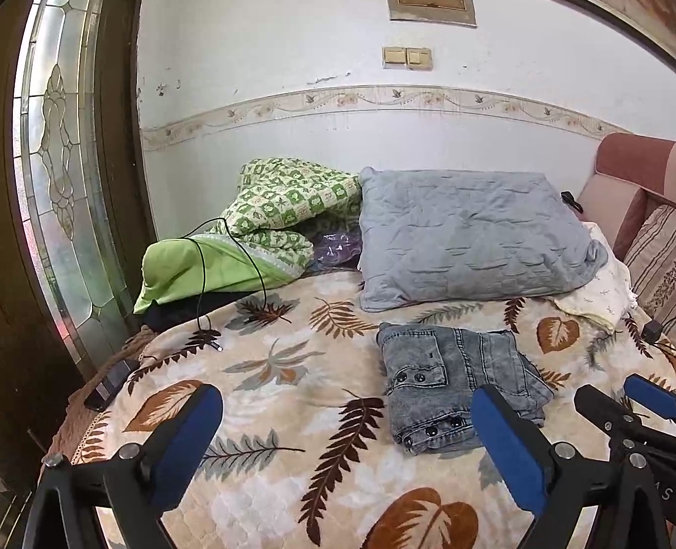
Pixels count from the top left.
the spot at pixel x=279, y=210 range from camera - 728 millimetres
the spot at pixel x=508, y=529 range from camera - 197 millimetres
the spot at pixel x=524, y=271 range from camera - 605 millimetres
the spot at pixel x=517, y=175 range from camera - 732 millimetres
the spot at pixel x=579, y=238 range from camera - 576 millimetres
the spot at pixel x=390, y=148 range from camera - 993 millimetres
